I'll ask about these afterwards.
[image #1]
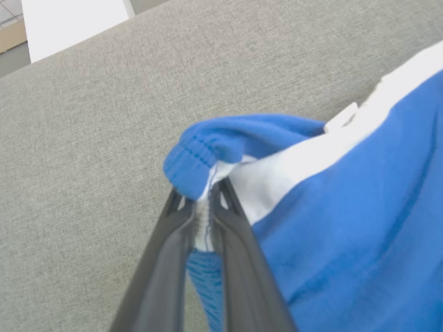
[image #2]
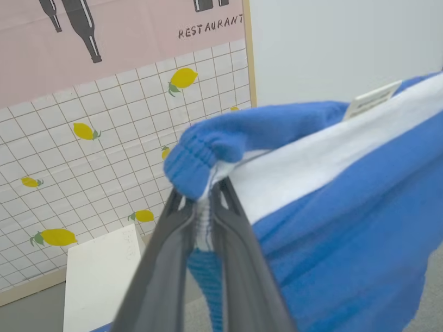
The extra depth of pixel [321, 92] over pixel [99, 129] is 52.7 cm.
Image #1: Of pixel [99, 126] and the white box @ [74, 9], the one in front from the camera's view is pixel [99, 126].
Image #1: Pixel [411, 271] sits 13.6 cm from the camera.
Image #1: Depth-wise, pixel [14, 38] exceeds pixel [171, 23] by 43.8 cm.
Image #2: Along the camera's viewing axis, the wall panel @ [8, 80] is 51.3 cm out.
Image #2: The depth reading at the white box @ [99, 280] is 72.1 cm.
